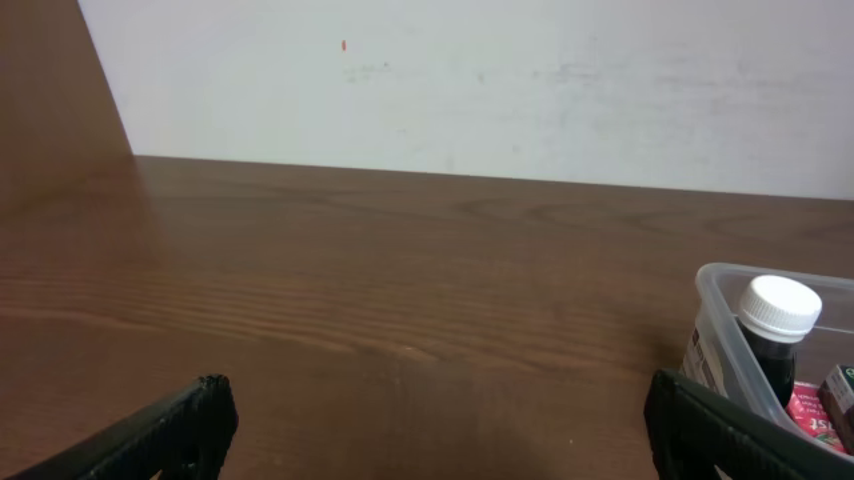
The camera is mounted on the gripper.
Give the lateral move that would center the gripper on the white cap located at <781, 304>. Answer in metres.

right: 0.175

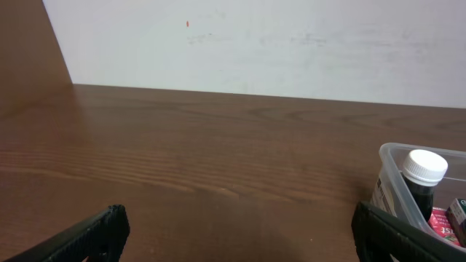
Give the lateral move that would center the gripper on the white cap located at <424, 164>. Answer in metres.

right: 0.173

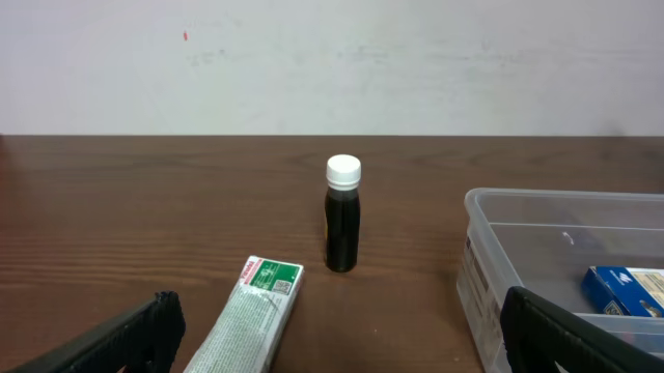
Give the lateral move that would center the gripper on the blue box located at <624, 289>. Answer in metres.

right: 0.238

